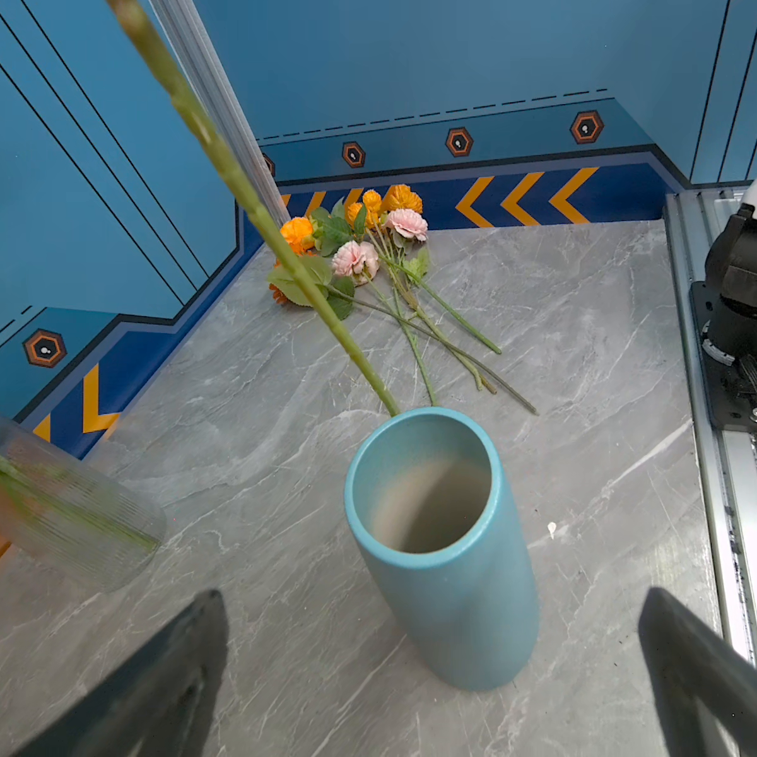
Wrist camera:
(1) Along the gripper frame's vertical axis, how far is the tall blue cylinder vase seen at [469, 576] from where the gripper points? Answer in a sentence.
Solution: Go 6.2 cm down.
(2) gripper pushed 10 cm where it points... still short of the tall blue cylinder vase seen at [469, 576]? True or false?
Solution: false
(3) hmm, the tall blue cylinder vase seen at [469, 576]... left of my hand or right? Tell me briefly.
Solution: right
